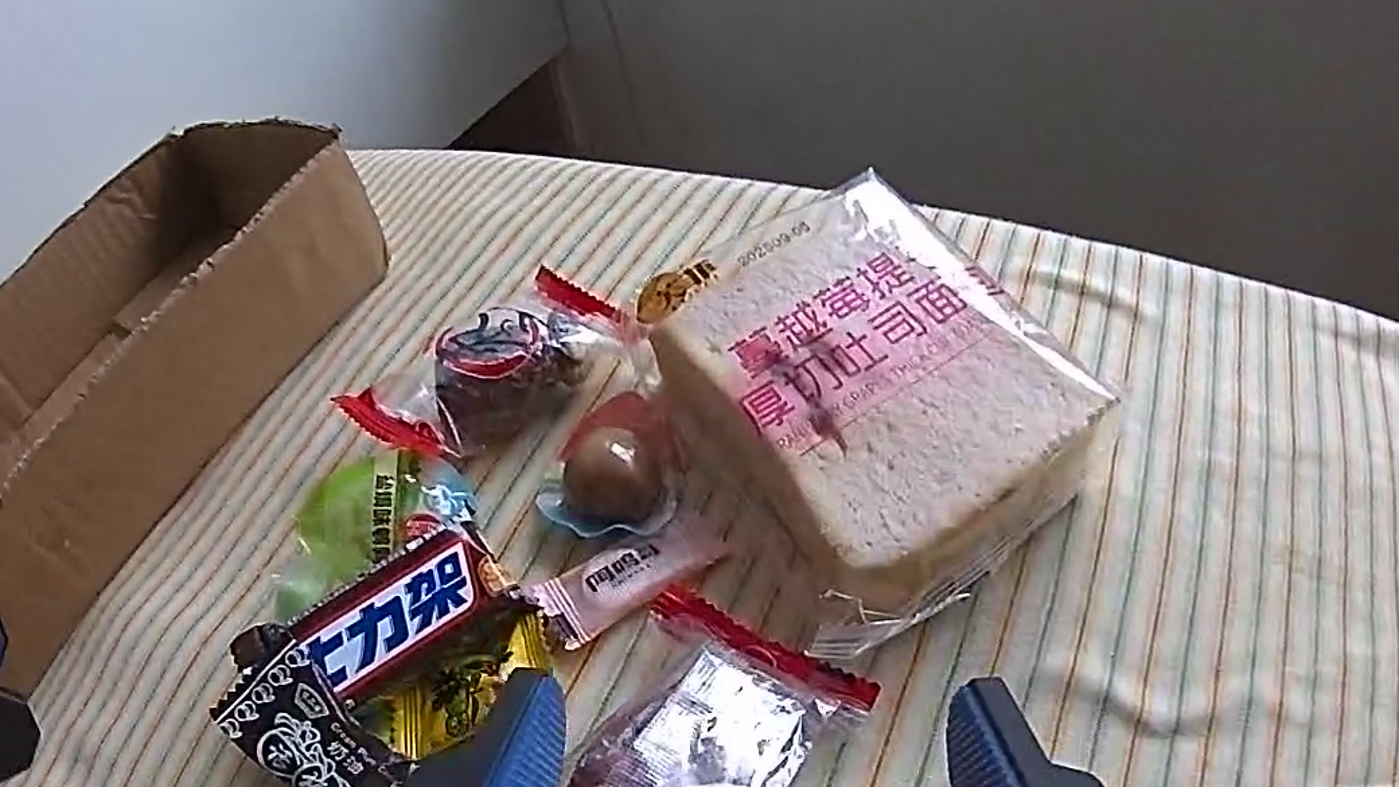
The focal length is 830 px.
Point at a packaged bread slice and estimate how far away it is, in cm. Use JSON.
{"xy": [852, 367], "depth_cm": 19.8}
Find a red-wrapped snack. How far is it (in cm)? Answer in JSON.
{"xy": [679, 774], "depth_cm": 14.3}
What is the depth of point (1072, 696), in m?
0.178
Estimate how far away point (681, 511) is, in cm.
22.0
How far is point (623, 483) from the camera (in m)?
0.214
